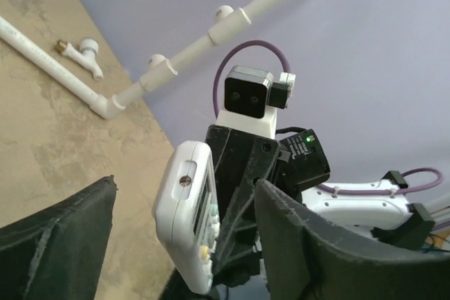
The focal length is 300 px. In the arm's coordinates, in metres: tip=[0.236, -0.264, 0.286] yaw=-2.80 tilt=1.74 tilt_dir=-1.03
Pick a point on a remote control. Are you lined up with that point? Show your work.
Remote control: pixel (184, 211)
Going straight down, the gripper lands at: (184, 184)
Gap right in the picture: about -0.007 m
Gap up in the picture: about -0.026 m
Picture right, in the arm's axes = (cos(yaw), sin(yaw)) = (cos(-2.80), sin(-2.80)) = (-0.942, -0.335)
Picture up, in the arm's axes = (-sin(yaw), cos(yaw)) = (0.335, -0.942)
Move = gap right * picture right + gap up * picture up = -0.007 * (-0.942, -0.335) + (-0.026) * (0.335, -0.942) = (-0.002, 0.027) m
Goal = tip + move = (0.236, -0.264) + (-0.002, 0.027) = (0.234, -0.237) m
Distance to move = sqrt((-0.002)^2 + 0.027^2) = 0.027 m
Lined up (within 0.02 m)? 0.027 >= 0.02, so no
